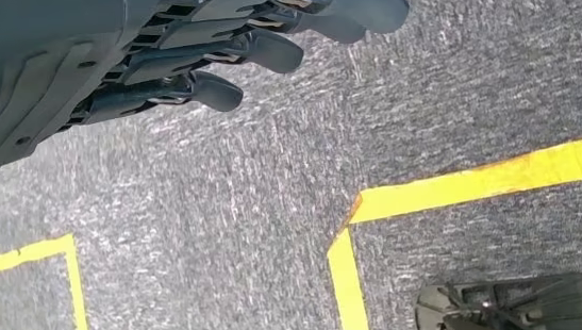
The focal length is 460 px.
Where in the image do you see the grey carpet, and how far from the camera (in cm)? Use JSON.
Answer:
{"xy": [517, 43], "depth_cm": 38.1}

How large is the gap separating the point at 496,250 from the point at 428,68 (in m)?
0.171

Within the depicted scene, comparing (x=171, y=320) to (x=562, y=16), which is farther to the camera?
(x=171, y=320)

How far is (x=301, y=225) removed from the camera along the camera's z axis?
51.5 cm

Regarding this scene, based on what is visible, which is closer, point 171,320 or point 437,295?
point 437,295

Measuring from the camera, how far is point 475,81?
401mm

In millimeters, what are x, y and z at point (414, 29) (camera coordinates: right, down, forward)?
(113, -125, 430)

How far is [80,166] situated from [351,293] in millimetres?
539

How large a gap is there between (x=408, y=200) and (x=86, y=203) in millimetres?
571

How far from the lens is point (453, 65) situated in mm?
411

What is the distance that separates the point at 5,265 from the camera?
98.5cm

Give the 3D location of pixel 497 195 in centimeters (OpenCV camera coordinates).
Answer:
(17.4, 2.6, 39.4)

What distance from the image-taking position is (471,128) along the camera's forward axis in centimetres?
40.5

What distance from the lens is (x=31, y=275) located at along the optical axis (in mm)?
913

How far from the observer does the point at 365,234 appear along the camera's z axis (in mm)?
469

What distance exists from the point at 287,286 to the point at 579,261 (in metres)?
0.291

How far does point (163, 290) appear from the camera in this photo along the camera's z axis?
2.184 feet
